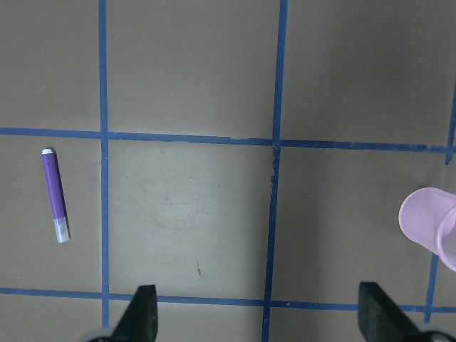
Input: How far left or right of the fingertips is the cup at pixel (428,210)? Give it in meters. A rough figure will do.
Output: Should be 0.23 m to the right.
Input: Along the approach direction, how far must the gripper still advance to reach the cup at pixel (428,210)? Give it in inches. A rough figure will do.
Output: Estimated 10 in.
